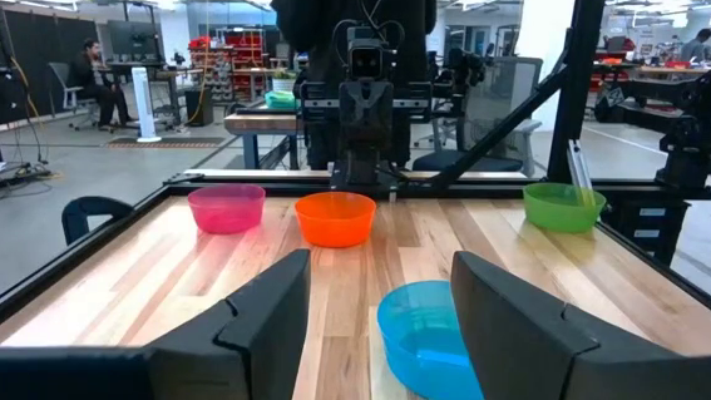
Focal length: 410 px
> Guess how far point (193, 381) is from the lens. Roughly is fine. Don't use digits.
Five centimetres
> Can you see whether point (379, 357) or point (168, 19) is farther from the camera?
Point (168, 19)
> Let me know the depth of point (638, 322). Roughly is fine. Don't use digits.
Forty-one centimetres
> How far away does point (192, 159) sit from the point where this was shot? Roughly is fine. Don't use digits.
Four hundred twenty-six centimetres
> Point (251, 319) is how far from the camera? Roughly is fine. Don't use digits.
Seven centimetres
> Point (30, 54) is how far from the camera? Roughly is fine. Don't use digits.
Four hundred thirty-five centimetres
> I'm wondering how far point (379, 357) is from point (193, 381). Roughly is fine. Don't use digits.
Thirty-four centimetres
